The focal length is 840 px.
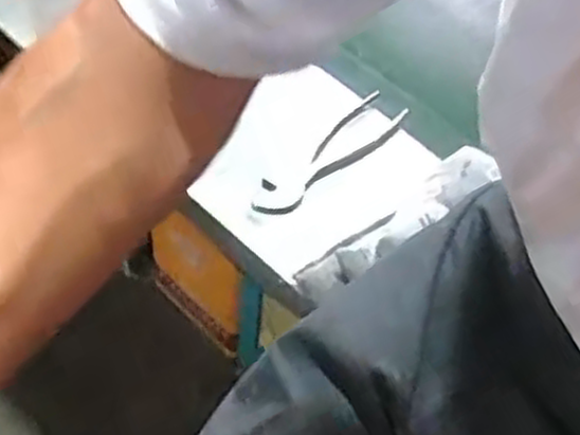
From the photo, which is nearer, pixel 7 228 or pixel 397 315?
pixel 7 228

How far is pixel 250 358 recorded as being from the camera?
1.402m

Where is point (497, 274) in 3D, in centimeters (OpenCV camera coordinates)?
(14.1, 3.9, 56.5)

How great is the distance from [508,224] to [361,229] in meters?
0.225

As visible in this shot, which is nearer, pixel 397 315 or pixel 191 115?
pixel 191 115

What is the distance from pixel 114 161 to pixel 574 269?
220 mm

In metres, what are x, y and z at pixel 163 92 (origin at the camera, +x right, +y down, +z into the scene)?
(-0.049, -0.048, 0.324)

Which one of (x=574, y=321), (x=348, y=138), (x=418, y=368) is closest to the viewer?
(x=574, y=321)

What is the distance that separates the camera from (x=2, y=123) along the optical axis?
0.307 meters

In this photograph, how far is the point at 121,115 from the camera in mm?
315

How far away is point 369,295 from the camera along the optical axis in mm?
598

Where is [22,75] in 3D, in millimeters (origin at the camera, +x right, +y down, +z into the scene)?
(-103, -55, 324)

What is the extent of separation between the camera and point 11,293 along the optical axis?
0.287m

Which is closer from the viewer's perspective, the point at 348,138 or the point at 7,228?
the point at 7,228

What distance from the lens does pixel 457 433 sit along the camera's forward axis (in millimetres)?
538

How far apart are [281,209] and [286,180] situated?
3.2cm

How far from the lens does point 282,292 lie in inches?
30.00

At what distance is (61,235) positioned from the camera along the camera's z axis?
0.994 feet

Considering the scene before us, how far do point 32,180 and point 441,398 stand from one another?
1.100 feet

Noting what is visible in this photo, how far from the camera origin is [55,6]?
106.2 centimetres

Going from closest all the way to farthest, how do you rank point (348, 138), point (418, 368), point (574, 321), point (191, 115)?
point (191, 115)
point (574, 321)
point (418, 368)
point (348, 138)

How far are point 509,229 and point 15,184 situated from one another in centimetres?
37.1

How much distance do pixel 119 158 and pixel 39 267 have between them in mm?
50
